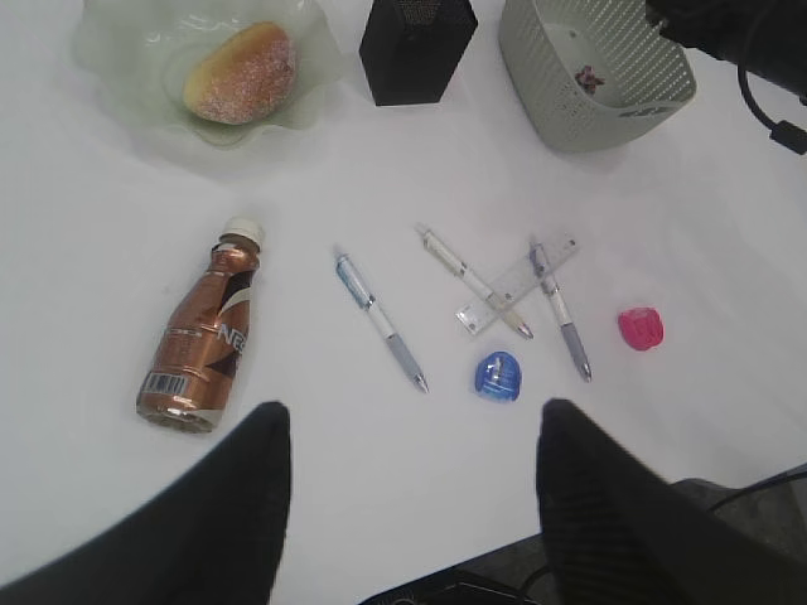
<question>Can you see whether the bottle or the pen holder seen at (416,40) is farther from the camera?</question>
<answer>the pen holder</answer>
